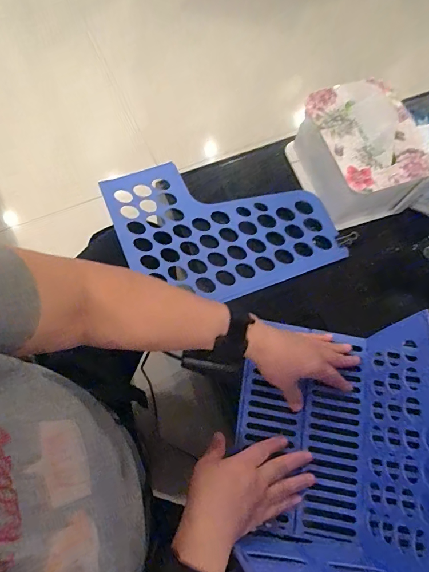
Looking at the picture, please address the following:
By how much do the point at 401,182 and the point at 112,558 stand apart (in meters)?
0.52

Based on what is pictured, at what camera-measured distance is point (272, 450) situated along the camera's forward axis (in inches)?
16.04

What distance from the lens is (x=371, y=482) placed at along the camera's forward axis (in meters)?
0.42

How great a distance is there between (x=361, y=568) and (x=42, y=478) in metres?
0.38

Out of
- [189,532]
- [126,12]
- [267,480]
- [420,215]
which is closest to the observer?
[189,532]

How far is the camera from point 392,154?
0.50 meters

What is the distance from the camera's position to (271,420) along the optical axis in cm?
43.5

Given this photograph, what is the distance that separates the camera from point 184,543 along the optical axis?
0.982 feet

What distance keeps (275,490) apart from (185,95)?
2.03 meters

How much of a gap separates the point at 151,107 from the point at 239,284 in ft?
5.96

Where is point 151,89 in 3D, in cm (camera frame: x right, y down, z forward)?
(-35.0, -100.4, 196.0)

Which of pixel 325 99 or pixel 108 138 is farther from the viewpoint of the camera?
pixel 108 138

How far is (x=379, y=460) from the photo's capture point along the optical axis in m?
0.42

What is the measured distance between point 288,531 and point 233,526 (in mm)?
95

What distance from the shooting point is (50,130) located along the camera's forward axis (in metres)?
1.79

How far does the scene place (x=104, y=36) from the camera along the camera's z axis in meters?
1.81

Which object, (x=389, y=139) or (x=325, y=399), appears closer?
(x=325, y=399)

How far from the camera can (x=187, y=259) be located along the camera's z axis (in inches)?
20.33

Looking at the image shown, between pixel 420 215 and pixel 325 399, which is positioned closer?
pixel 325 399

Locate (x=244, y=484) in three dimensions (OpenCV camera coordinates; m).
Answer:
(0.030, 0.213, 0.357)

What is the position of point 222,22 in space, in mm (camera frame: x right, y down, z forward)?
(17, -1159, 1756)

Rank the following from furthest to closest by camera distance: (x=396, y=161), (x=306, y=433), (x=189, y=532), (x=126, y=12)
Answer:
(x=126, y=12) → (x=396, y=161) → (x=306, y=433) → (x=189, y=532)

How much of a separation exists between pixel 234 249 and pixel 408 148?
257 millimetres
